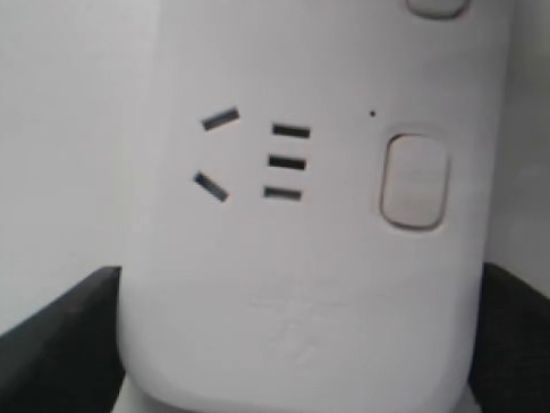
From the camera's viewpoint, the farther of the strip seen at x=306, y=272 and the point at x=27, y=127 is the point at x=27, y=127.
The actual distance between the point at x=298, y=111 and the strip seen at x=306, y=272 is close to 0.03m.
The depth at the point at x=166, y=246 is 0.11m.
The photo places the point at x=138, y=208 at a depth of 0.11m.
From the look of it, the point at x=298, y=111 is 0.11m from the camera.
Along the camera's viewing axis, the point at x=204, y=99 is 0.11m out.
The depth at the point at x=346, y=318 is 0.11m.
